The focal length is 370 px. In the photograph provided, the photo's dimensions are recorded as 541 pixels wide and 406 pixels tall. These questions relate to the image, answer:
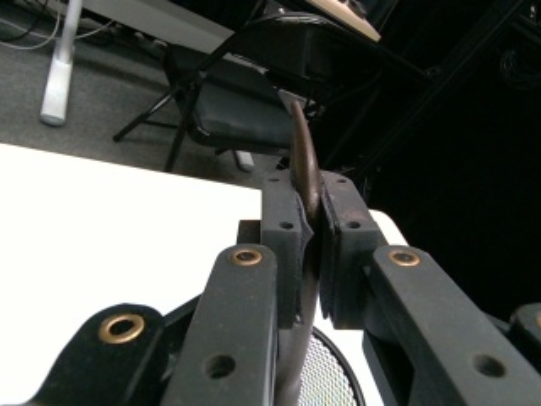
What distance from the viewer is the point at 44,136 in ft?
3.849

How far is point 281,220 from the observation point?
3.42 inches

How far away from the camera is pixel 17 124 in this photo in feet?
3.767

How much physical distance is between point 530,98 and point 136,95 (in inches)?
56.16

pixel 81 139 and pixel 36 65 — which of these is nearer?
pixel 81 139

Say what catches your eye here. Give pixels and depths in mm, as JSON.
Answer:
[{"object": "thin comb", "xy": [303, 161], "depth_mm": 103}]

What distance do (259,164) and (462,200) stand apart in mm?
852

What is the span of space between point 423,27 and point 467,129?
1.163 ft

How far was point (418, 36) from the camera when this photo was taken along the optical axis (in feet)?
3.811

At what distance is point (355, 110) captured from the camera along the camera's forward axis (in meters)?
1.309

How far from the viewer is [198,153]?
59.21 inches

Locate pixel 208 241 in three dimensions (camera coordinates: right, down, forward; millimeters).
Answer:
(-58, 36, 350)

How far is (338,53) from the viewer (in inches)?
36.51

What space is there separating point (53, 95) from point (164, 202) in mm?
1136

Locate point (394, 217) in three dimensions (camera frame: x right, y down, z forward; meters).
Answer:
(0.473, 0.055, 1.382)

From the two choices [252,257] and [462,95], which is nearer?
[252,257]

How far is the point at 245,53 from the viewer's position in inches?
32.27
